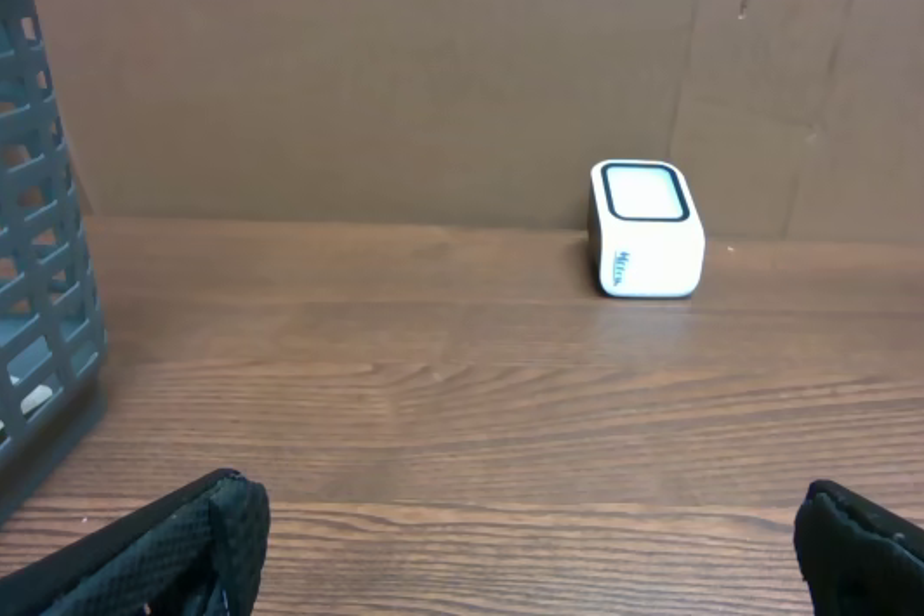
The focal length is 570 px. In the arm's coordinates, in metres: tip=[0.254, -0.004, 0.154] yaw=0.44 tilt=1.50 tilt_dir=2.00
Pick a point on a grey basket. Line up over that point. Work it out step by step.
Grey basket: at (21, 252)
Where the gripper would land: below the picture
Gap right in the picture ~ -0.227 m
Gap up in the picture ~ 0.166 m
Picture right, in the arm's axes = (cos(yaw), sin(yaw)) = (cos(0.44), sin(0.44)) = (0.905, 0.426)
Picture up, in the arm's axes = (-sin(yaw), cos(yaw)) = (-0.426, 0.905)
Move = gap right * picture right + gap up * picture up = -0.227 * (0.905, 0.426) + 0.166 * (-0.426, 0.905) = (-0.276, 0.054) m
New position = tip + move = (0.254, -0.004) + (-0.276, 0.054) = (-0.022, 0.050) m
Length of the move = sqrt((-0.276)**2 + 0.054**2) = 0.281 m
Lined up already (within 0.02 m)? 0.281 >= 0.02, so no
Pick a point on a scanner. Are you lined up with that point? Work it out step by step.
Scanner: at (646, 229)
Where the gripper would land: below the picture
Gap right in the picture ~ 0.106 m
Gap up in the picture ~ 0.375 m
Picture right, in the arm's axes = (cos(yaw), sin(yaw)) = (cos(0.44), sin(0.44)) = (0.905, 0.426)
Picture up, in the arm's axes = (-sin(yaw), cos(yaw)) = (-0.426, 0.905)
Move = gap right * picture right + gap up * picture up = 0.106 * (0.905, 0.426) + 0.375 * (-0.426, 0.905) = (-0.064, 0.385) m
New position = tip + move = (0.254, -0.004) + (-0.064, 0.385) = (0.190, 0.381) m
Length of the move = sqrt((-0.064)**2 + 0.385**2) = 0.390 m
Lined up (within 0.02 m)? 0.390 >= 0.02, so no
